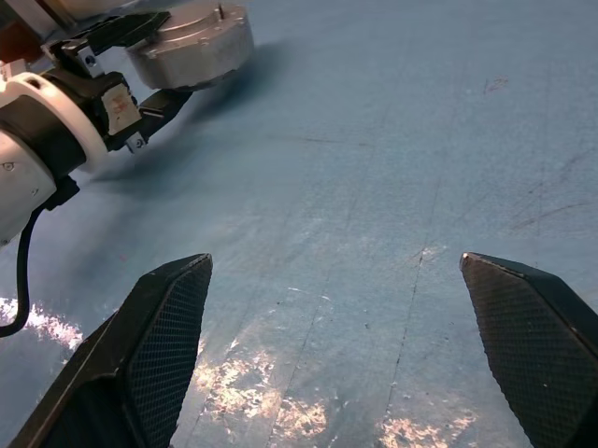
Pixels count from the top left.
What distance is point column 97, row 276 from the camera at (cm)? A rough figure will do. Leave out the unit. 24
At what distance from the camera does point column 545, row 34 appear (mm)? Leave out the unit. 196
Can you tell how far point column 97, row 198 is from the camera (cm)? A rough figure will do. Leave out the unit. 30
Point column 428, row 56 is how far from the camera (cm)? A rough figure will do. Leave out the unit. 23
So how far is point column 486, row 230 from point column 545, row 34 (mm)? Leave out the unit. 131
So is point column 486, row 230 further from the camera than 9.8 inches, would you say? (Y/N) N
